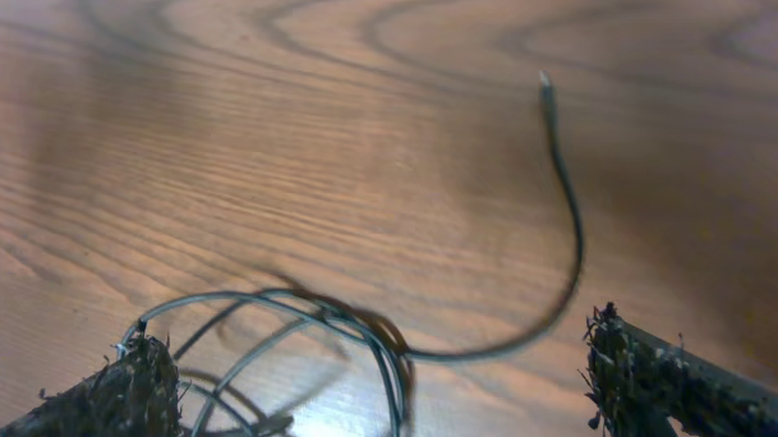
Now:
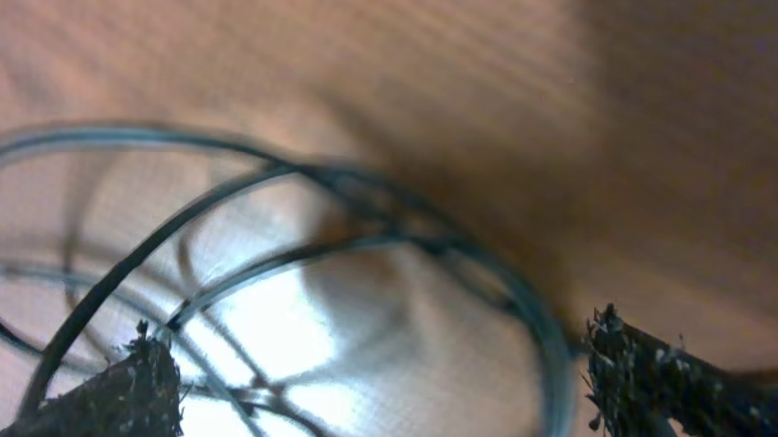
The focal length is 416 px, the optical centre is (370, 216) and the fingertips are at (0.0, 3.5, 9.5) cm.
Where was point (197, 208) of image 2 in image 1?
[208, 324]
